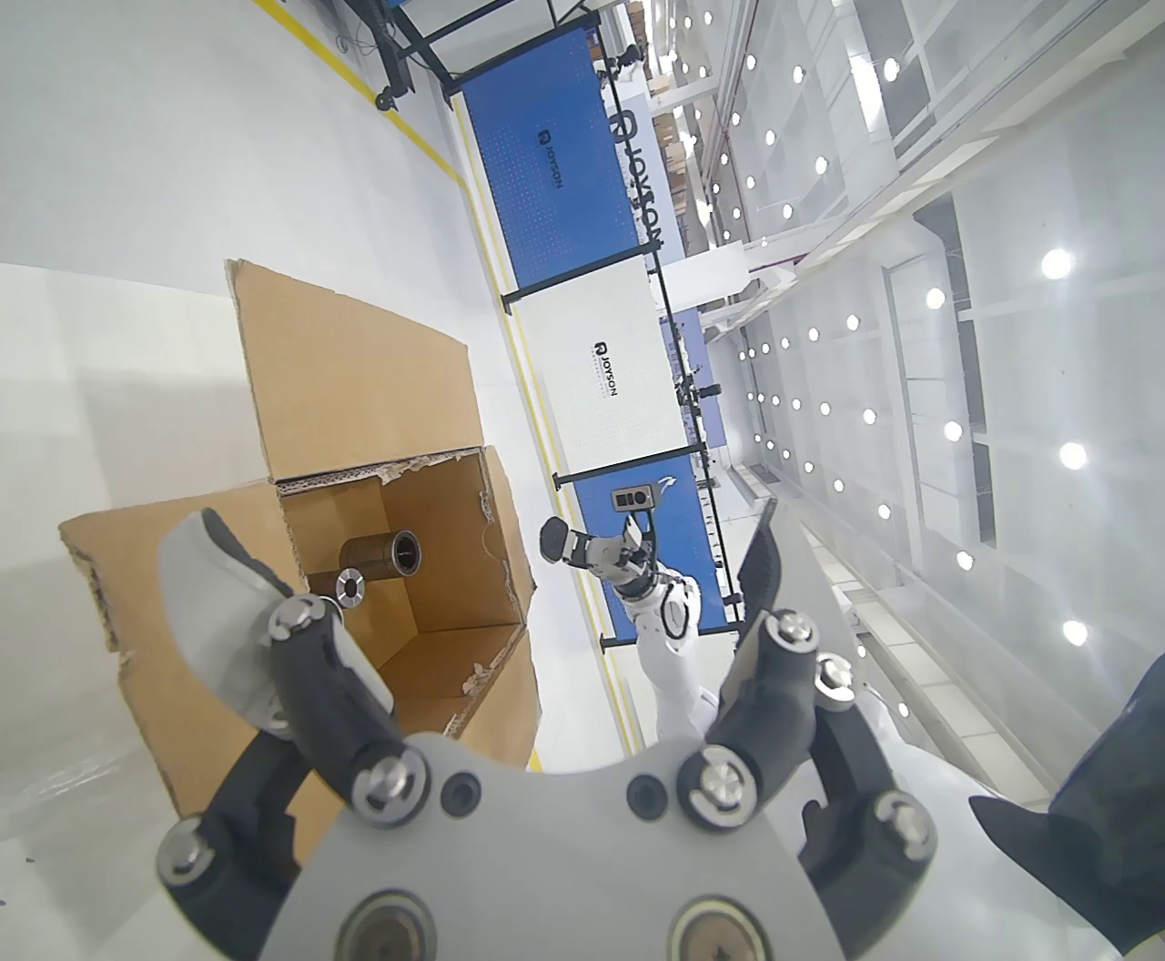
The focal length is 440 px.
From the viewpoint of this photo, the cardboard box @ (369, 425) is 31.0 cm away.
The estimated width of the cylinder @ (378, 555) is 4.9 cm.
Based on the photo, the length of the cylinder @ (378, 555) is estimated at 8.4 cm.
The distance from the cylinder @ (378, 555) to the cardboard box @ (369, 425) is 19.6 cm.
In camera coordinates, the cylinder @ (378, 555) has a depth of 45.8 cm.
